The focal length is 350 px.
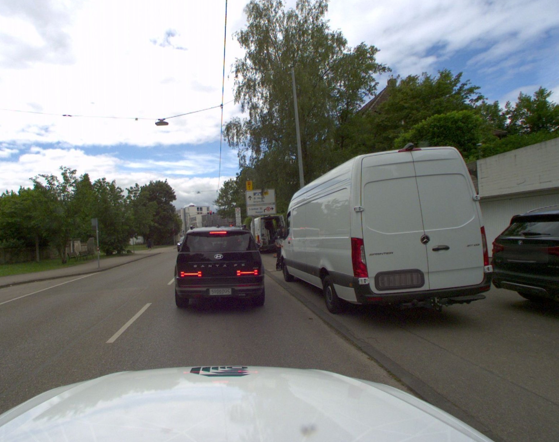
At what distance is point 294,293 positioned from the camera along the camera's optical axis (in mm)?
8868

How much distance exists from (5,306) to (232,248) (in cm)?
676

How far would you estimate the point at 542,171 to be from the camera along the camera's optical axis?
38.0ft

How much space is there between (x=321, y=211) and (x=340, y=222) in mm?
1000

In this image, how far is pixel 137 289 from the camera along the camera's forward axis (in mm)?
9656

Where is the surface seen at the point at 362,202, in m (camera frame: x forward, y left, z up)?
(5.50, -1.16, 0.25)

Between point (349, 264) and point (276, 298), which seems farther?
point (276, 298)

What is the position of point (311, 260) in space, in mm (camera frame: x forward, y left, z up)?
(7746, -616, -844)

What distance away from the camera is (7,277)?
14755mm

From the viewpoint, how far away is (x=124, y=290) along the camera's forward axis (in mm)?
9575

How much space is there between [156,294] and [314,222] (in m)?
4.48

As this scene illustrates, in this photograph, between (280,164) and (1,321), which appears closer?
(1,321)

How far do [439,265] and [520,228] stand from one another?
7.11 ft

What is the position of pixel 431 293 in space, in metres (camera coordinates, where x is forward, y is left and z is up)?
(5.43, -2.07, -1.02)

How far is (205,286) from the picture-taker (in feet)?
21.0

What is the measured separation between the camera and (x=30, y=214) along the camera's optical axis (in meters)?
22.2

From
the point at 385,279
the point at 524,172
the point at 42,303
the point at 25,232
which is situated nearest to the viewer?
the point at 385,279

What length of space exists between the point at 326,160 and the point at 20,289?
16059 millimetres

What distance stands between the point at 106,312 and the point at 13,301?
15.5ft

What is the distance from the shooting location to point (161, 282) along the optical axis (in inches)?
432

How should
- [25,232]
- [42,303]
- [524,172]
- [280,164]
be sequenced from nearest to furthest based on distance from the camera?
[42,303] < [524,172] < [280,164] < [25,232]

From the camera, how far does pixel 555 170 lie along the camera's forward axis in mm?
11197

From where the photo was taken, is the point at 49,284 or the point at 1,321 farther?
the point at 49,284
